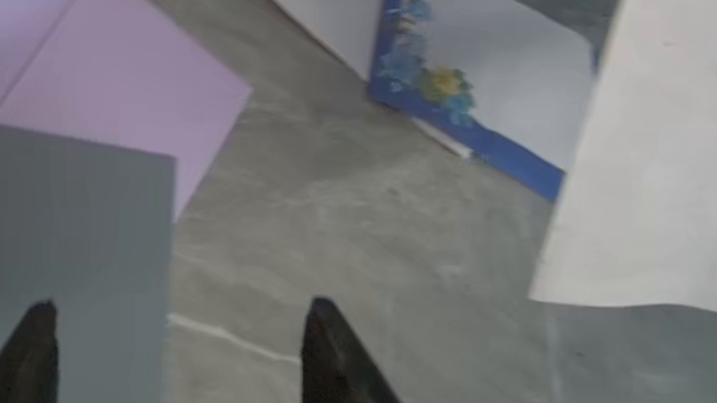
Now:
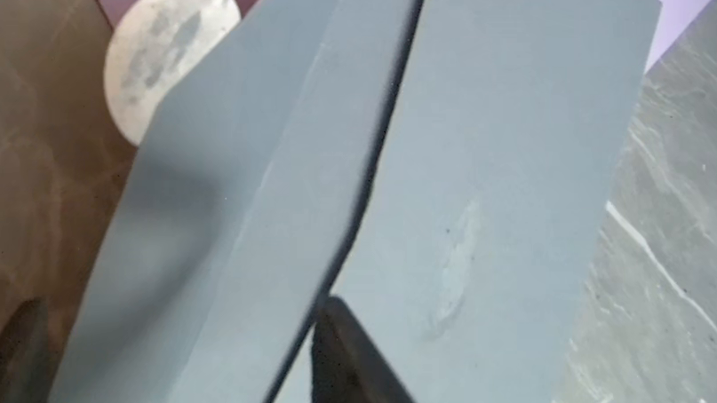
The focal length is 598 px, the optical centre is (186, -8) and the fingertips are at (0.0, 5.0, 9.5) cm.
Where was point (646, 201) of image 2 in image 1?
[216, 300]
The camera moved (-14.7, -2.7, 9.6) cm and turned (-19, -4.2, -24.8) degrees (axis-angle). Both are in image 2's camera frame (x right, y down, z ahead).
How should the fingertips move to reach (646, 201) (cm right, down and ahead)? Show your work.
Same point in image 1: (216, 300)
Lens distortion: small
With the camera's turn undone = (216, 300) rotated by (19, 4.2, 24.8) degrees = (175, 79)
Disparity in x = 175 - 646 = -471 px
Pixels from centre = 175 - 186 = -11 px
Depth = (focal length * move right - pixels from centre * move ahead) / disparity = (598 * (-14.7) - (-11) * 9.6) / (-471) = (-8790.6 - (-105.6)) / (-471) = -8685 / (-471) = 18.4 cm
Right of the camera: about 14.2 cm
Down from the camera: about 6.0 cm
Offset = (right, down, depth) - fingertips = (14.2, 6.0, 18.4) - (0.0, 5.0, 9.5) = (14.2, 1.0, 8.9) cm
Between the fingers? no
